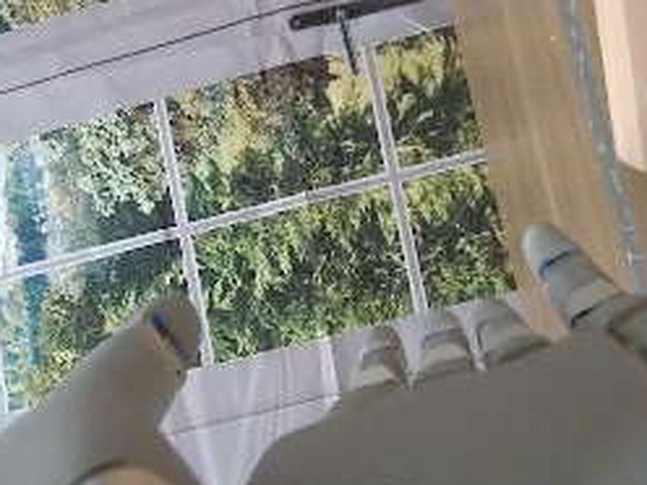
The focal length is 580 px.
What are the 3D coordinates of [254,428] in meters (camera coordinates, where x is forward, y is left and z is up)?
(0.527, 0.062, -0.154)

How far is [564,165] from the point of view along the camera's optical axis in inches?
12.27

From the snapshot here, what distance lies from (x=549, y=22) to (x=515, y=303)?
283mm

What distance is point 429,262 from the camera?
1.717 ft

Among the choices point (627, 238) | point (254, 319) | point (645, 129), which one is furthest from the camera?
point (254, 319)

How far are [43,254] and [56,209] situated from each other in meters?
0.040

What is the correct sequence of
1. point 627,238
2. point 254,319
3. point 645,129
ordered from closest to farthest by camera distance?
point 645,129, point 627,238, point 254,319

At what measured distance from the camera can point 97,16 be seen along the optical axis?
558mm

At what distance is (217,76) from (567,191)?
13.50 inches

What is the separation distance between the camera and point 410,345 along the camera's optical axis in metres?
0.520

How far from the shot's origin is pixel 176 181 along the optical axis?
54.2cm

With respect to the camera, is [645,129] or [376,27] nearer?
[645,129]

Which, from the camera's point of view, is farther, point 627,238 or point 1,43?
point 1,43

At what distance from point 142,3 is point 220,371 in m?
0.329

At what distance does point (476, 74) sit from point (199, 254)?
0.285m

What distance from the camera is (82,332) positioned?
1.785 ft

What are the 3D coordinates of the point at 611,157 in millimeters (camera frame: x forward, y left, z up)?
(249, -125, 34)

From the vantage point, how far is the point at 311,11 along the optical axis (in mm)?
536

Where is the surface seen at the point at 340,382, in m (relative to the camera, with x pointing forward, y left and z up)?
(0.524, -0.016, -0.115)

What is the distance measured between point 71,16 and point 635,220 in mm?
530

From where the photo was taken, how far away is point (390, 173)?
52.7cm

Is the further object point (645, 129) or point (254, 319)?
point (254, 319)

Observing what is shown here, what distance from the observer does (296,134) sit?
53.3 cm
